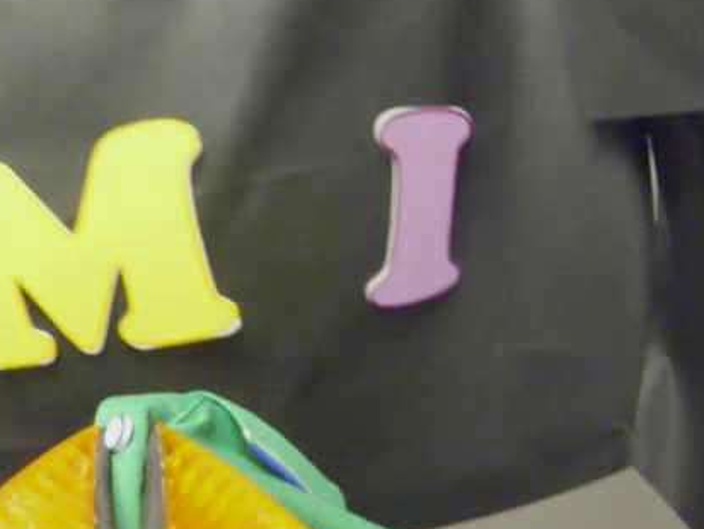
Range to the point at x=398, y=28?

Depth: 61.7 centimeters.

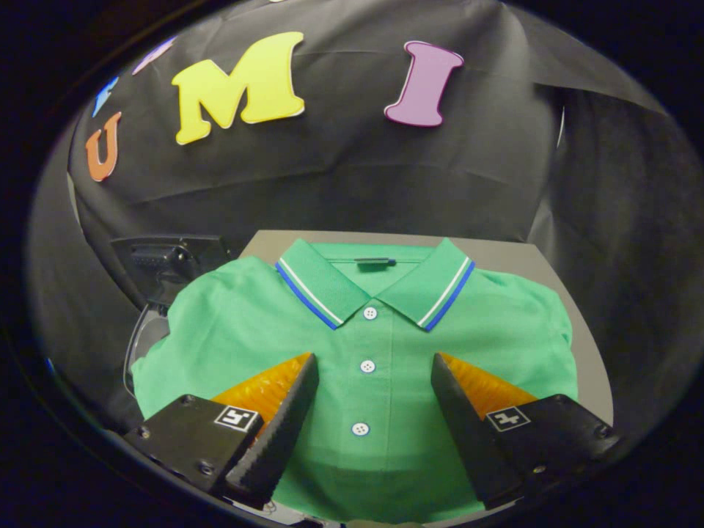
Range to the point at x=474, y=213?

Depth: 55.8 centimeters.

